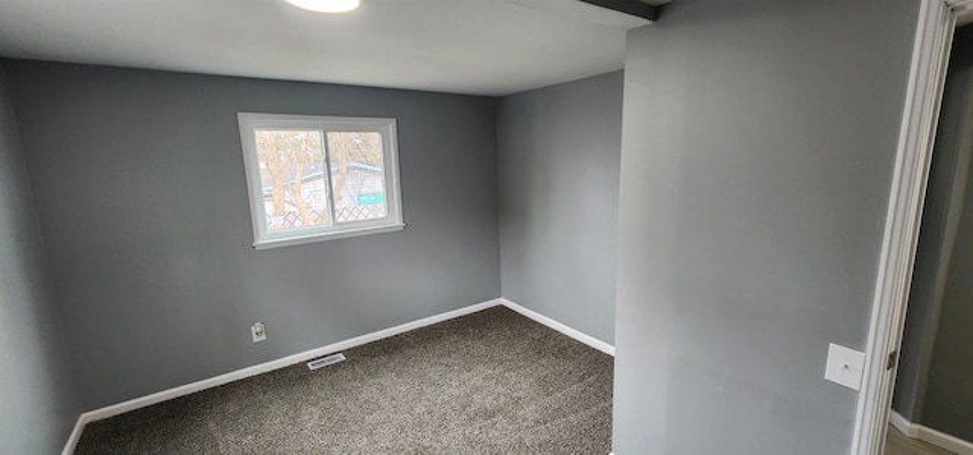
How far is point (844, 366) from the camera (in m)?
1.223
